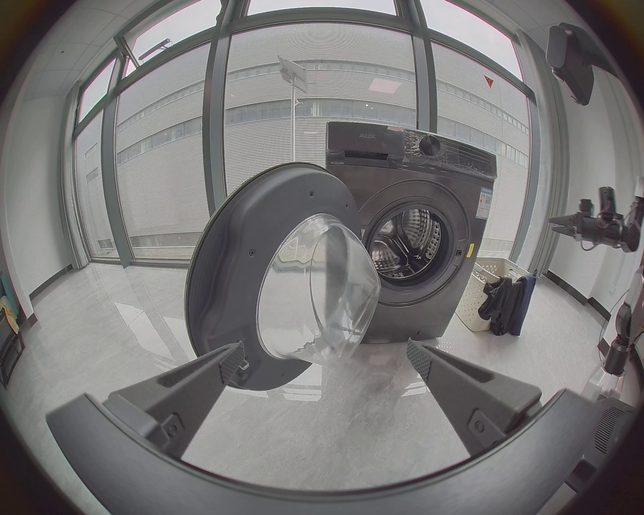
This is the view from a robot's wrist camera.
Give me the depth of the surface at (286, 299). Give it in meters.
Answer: The camera is 0.254m from the surface at (286, 299).
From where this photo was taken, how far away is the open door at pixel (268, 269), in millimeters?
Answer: Roughly 222mm.
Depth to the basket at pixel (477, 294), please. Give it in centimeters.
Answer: Roughly 69.5cm.
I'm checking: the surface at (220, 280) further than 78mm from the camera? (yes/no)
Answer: Yes
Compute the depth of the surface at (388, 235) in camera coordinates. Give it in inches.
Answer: Maybe 31.3in.
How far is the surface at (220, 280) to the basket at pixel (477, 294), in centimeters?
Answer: ~106.0cm
